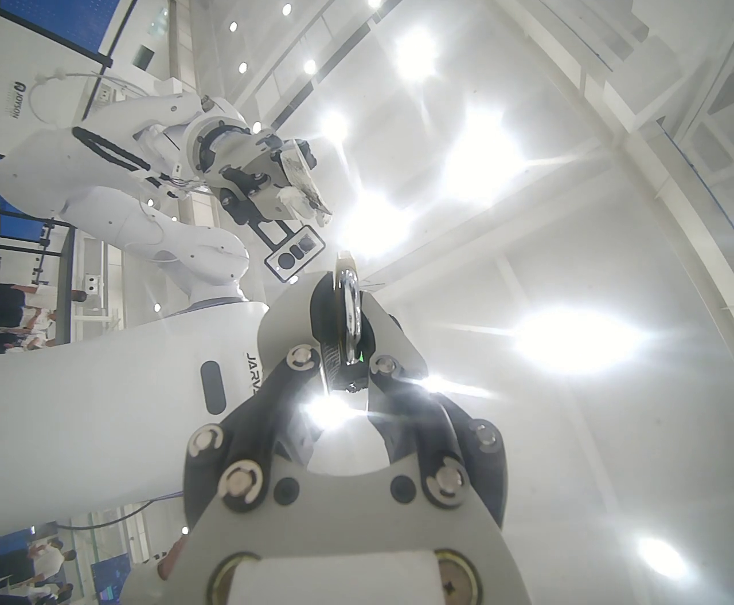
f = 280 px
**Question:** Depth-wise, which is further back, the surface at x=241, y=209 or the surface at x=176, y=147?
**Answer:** the surface at x=176, y=147

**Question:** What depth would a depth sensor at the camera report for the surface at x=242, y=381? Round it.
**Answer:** 38 cm

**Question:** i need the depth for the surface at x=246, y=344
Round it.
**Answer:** 41 cm

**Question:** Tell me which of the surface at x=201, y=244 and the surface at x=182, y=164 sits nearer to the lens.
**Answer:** the surface at x=182, y=164

